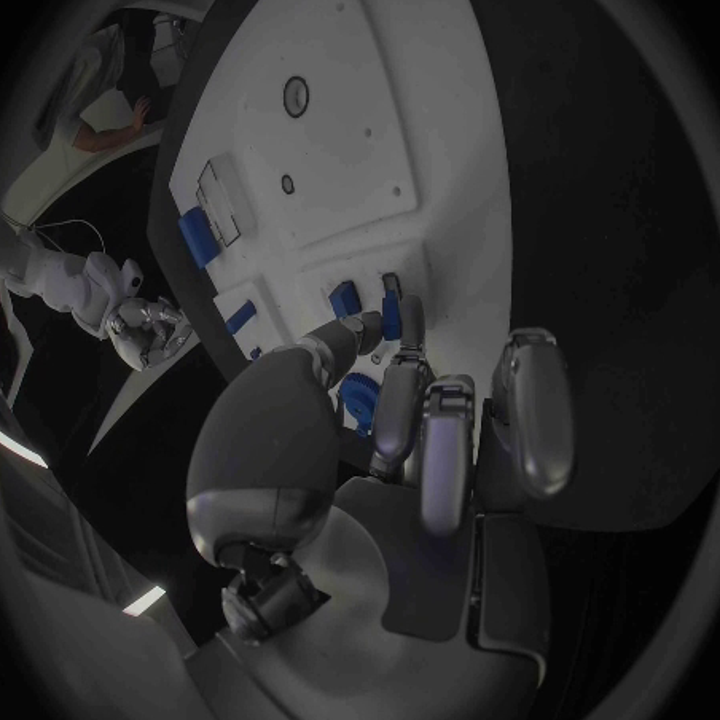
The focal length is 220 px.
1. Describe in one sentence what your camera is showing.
My metallic robot hand is reaching over a white work surface with several blue parts on it, while another robotic hand and part of a person are visible on the left.
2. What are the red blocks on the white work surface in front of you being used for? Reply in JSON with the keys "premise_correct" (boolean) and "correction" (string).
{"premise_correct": false, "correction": "The blocks on the white surface are blue, not red, and the picture doesn't make clear what they are for."}
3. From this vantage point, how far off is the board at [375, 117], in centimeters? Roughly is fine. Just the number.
9
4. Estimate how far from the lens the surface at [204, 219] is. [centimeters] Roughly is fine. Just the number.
21
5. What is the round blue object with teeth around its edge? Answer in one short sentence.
It is a blue gear.
